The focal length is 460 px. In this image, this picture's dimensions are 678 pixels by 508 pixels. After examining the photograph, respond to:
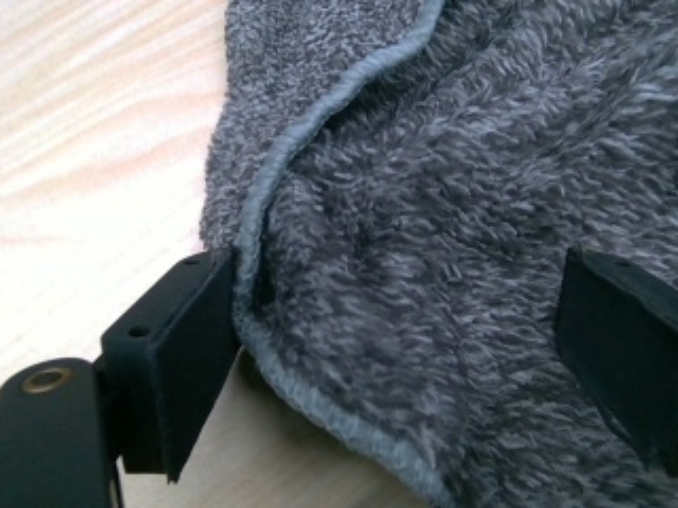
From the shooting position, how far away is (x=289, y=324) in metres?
0.088

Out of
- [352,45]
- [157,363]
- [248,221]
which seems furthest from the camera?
[352,45]

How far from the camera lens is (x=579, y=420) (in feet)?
0.267

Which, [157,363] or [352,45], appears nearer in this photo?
[157,363]

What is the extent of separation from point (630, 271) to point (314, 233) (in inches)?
2.32

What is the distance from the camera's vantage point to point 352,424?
3.12 inches

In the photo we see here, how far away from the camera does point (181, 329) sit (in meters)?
0.070

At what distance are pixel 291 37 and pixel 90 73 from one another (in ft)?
0.216

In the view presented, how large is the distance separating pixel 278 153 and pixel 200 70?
6.1cm

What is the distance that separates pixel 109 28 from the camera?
14.9 centimetres

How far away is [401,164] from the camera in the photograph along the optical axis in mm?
100

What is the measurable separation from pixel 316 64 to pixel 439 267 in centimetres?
5.9

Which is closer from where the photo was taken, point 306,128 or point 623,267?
point 623,267

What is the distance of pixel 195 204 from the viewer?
0.122 meters

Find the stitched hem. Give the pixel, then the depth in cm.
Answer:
(259, 227), 9.4 cm

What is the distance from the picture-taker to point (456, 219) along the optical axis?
0.319 feet

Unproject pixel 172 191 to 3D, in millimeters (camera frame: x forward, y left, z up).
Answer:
(125, 44, 17)

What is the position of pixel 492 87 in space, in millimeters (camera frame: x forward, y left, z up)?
(113, -38, 42)
